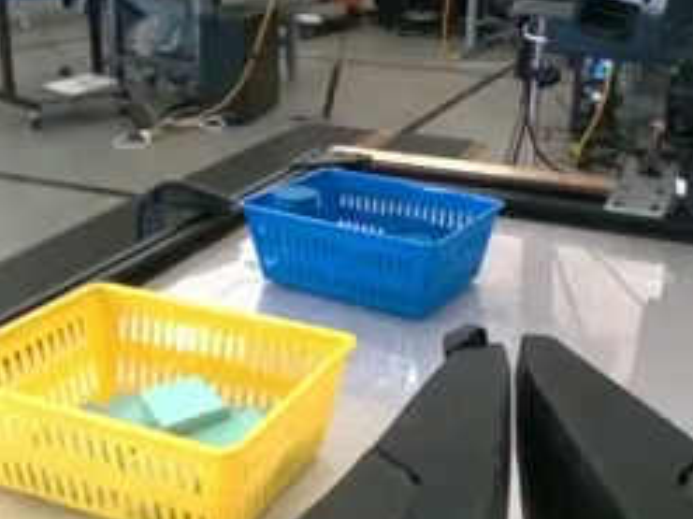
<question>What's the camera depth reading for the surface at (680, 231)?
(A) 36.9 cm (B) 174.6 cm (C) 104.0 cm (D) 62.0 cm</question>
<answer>(D) 62.0 cm</answer>
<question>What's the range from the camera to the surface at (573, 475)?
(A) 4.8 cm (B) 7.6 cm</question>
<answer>(B) 7.6 cm</answer>
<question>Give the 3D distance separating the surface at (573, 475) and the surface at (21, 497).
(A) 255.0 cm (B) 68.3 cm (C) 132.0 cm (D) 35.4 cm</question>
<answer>(D) 35.4 cm</answer>
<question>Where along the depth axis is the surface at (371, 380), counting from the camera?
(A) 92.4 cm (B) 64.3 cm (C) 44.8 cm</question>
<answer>(C) 44.8 cm</answer>
